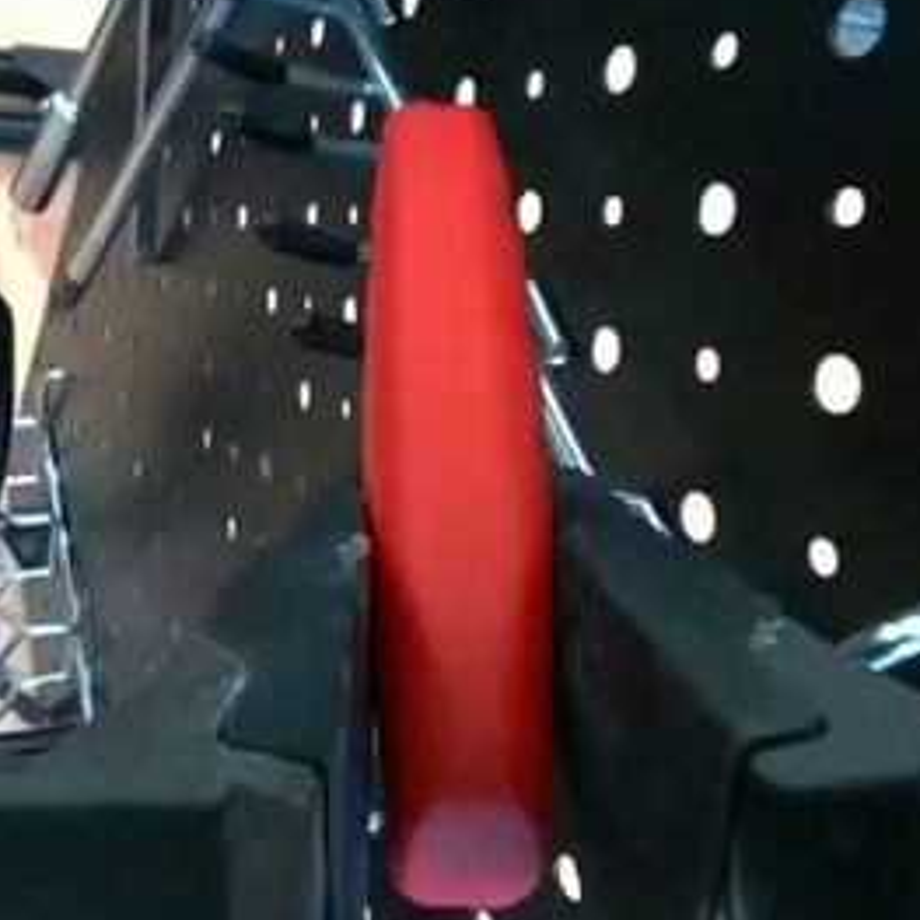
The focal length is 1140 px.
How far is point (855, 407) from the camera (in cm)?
11.3
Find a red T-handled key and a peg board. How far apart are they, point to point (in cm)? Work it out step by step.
Red T-handled key: at (456, 435), depth ≈ 9.1 cm
Peg board: at (907, 362), depth ≈ 10.8 cm
Offset across the image ≈ 4.5 cm
Depth offset = 10.8 - 9.1 = 1.7 cm
Total distance = √(offset across the image² + depth offset²) = √(4.5² + 1.7²) = 4.8 cm
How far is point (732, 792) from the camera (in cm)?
6.1
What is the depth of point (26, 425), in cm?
43.2
